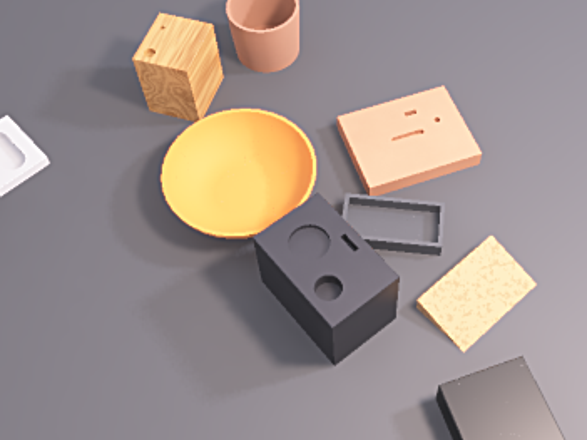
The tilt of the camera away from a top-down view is 32 deg.
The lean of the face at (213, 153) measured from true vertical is 51 deg.
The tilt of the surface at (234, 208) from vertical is 90 deg.
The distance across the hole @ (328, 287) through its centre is 2.2 cm.
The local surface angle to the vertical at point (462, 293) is 74 deg.
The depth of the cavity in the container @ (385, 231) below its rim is 1.2 cm.
